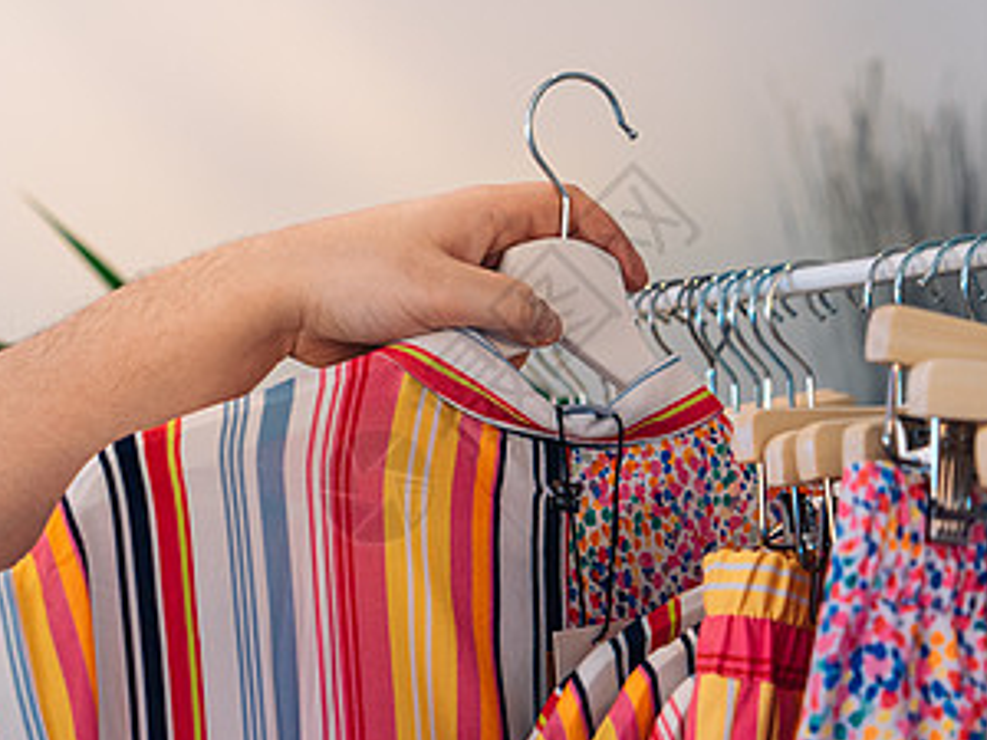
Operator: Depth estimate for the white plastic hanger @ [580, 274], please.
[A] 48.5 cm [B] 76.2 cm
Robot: [B]
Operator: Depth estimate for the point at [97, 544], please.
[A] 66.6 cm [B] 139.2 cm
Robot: [A]
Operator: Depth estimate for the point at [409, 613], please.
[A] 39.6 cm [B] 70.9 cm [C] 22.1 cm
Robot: [B]
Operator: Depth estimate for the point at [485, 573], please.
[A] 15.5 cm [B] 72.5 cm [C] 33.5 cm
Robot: [B]
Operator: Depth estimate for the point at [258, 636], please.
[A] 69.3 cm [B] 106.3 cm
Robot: [A]
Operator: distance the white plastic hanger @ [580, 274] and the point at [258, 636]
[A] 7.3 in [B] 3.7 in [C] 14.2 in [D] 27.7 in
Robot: [A]
